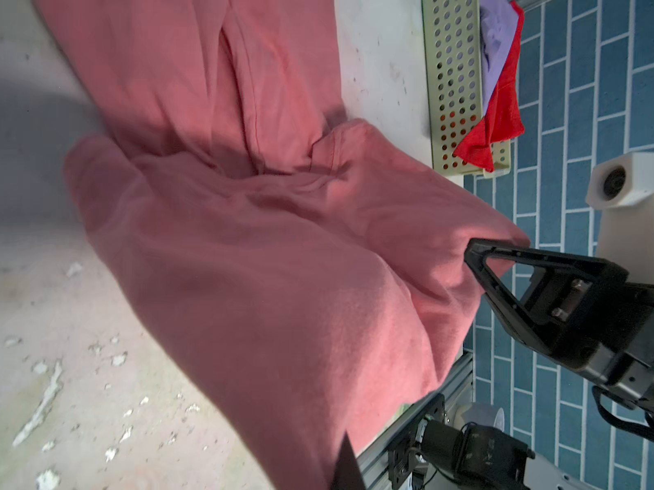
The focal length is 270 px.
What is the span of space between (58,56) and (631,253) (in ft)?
1.122

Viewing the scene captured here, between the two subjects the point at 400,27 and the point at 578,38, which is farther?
the point at 578,38

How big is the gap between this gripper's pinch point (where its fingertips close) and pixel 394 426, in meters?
0.401

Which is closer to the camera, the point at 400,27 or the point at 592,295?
the point at 592,295

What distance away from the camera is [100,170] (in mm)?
148

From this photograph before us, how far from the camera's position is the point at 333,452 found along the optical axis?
0.067 meters

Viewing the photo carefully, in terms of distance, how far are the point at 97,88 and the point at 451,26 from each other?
0.486 metres

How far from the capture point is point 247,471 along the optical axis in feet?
0.747

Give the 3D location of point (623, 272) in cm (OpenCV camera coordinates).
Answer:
(16.9, 1.5, 16.0)

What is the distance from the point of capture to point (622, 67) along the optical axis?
527 millimetres

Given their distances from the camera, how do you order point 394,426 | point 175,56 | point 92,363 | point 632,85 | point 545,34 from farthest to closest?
point 545,34
point 632,85
point 394,426
point 175,56
point 92,363

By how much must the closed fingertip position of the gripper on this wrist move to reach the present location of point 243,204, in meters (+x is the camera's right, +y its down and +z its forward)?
(-0.055, -0.082, 0.097)

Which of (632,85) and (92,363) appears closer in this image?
(92,363)

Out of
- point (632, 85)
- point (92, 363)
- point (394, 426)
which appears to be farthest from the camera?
point (632, 85)

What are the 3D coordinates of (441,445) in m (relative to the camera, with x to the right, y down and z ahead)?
(0.181, 0.296, 0.417)

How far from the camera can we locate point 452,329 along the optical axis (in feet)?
0.594

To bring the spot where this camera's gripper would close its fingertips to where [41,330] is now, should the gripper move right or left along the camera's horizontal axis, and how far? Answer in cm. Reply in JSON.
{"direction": "left", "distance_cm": 14.9}

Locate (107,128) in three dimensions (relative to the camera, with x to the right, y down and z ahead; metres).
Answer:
(-0.129, -0.063, 0.163)

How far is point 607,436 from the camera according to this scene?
1.757ft

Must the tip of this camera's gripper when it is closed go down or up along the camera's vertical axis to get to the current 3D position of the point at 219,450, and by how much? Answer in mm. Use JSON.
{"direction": "down", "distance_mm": 98}

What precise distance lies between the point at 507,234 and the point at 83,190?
10.61 inches

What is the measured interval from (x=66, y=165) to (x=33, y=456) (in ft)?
0.481

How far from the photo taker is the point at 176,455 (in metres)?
0.186

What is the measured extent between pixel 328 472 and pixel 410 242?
0.175m

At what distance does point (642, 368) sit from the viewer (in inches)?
5.50

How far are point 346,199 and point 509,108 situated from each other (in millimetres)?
501

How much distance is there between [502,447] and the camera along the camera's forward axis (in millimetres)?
370
